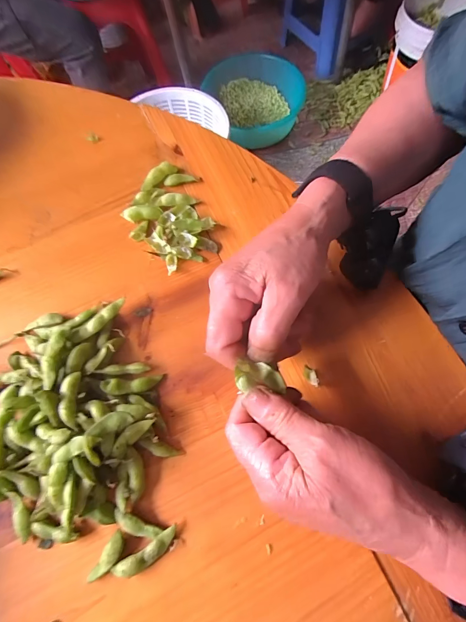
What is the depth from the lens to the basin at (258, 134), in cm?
125.6
